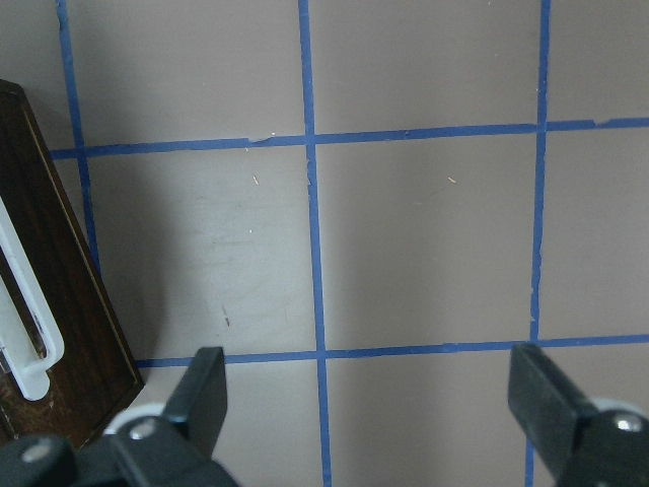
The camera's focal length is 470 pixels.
Measure point (502, 46) to point (341, 271), straight line. Give it in centimetres. Number only.
27.9
Depth of point (398, 459) from the viewer, in centimetres? Number only.
55.3
Taking depth into account, what's the distance between point (398, 459) and point (314, 215), in centimetres? Number only.
30.1
